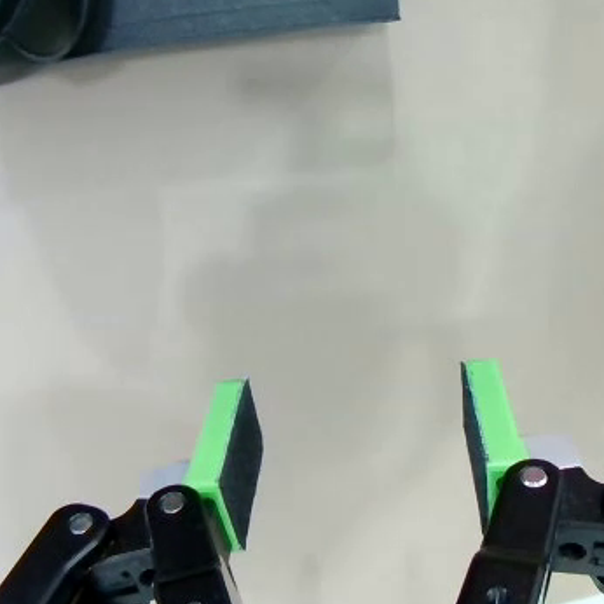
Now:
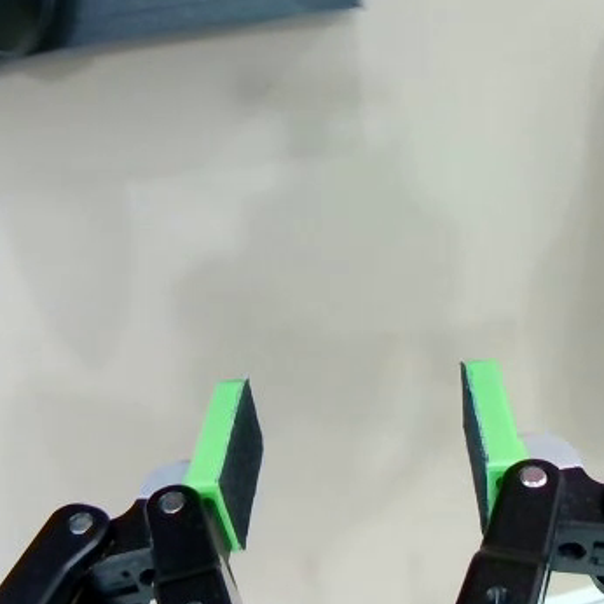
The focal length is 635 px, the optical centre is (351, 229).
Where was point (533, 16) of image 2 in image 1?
[562, 29]
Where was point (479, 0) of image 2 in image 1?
[509, 12]
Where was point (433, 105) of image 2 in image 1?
[463, 116]
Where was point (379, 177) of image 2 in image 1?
[408, 187]
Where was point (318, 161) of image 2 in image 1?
[348, 170]
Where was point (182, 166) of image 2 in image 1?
[211, 172]
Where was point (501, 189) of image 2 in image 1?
[528, 201]
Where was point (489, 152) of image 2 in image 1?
[517, 164]
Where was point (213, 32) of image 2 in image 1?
[244, 38]
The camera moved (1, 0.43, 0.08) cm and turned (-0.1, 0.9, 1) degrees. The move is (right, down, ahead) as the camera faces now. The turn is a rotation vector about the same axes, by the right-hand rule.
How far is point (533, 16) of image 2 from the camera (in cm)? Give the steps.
Same point in image 1: (562, 29)
Lens distortion: too large to triangulate
Depth ≈ 33.9 cm
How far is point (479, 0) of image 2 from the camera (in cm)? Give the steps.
Same point in image 1: (509, 12)
Lens distortion: too large to triangulate
Depth ≈ 33.5 cm
